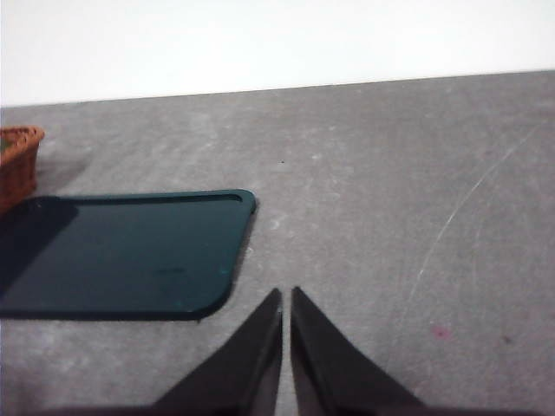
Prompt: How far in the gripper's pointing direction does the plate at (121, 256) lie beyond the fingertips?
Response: 198 mm

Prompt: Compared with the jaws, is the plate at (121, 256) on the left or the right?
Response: Left

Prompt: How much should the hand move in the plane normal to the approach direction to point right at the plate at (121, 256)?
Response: Left by 141 mm, down by 91 mm

